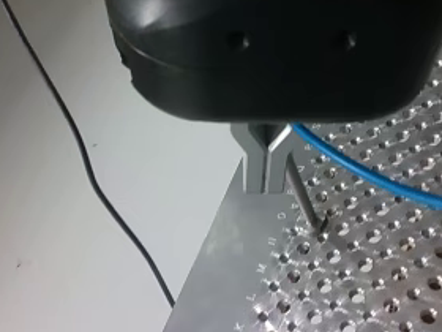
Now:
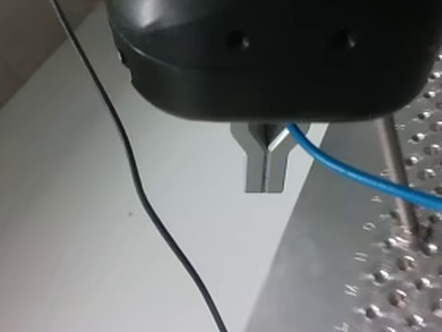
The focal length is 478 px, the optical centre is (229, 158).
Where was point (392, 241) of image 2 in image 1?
[296, 229]
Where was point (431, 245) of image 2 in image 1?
[325, 235]
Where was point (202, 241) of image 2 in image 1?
[165, 175]
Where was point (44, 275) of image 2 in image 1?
[12, 206]
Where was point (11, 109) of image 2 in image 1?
out of view
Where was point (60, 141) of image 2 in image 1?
[20, 69]
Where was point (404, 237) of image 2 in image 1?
[305, 228]
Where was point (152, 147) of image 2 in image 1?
[114, 80]
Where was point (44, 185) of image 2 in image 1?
[6, 116]
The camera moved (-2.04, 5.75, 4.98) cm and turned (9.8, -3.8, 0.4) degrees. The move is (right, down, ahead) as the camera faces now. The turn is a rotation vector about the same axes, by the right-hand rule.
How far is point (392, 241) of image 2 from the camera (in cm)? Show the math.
Match in image 1: (296, 229)
Lens distortion: small
Without the rotation = (296, 229) rotated by (-9.8, 3.8, -0.4) degrees = (333, 316)
Shift in y = 316 - 241 = 75 px
Pixels from centre = 316 - 158 = 158 px
Depth = (focal length × move down - pixels from centre × move ahead) / shift = (478 × 5.75 - 158 × 4.98) / 75 = (2748.5 - 786.84) / 75 = 1961.66 / 75 = 26.2 cm
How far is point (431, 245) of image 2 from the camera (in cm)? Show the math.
Match in image 1: (325, 235)
Lens distortion: small
Without the rotation = (325, 235) rotated by (-9.8, 3.8, -0.4) degrees = (364, 323)
Shift in y = 323 - 245 = 78 px
Pixels from centre = 323 - 158 = 165 px
Depth = (focal length × move down - pixels from centre × move ahead) / shift = (478 × 5.75 - 165 × 4.98) / 78 = (2748.5 - 821.7) / 78 = 1926.8 / 78 = 24.7 cm
